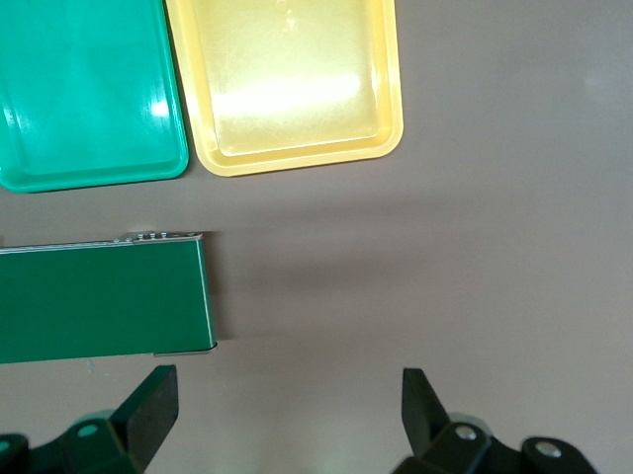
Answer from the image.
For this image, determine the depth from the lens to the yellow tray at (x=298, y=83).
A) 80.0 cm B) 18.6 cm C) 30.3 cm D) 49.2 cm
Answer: D) 49.2 cm
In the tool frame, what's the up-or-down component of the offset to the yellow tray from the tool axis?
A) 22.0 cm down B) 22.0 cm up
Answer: B) 22.0 cm up
